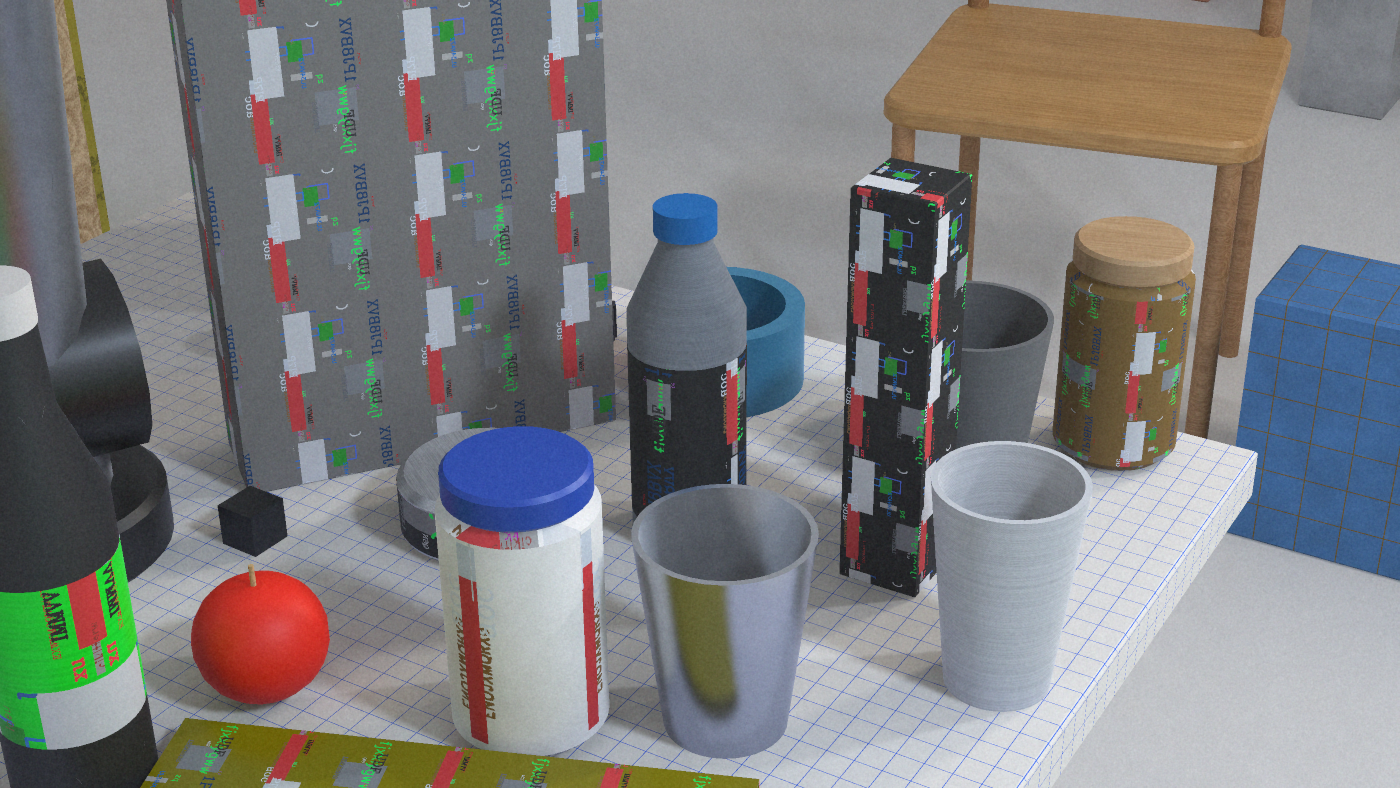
**From this vantage point, how far off is the bottle seen at [686, 359]?**
The depth is 931 millimeters.

**Could you estimate how far the cup seen at [1005, 567] is from the camera?**
830 millimeters.

**Can you tell me which is farther away, the spot at pixel [324, 409] or the spot at pixel [113, 728]?**
The spot at pixel [324, 409] is further.

**Which sits closer to the camera, the spot at pixel [580, 225] or the spot at pixel [697, 18], in this frame?**
That's the spot at pixel [580, 225].

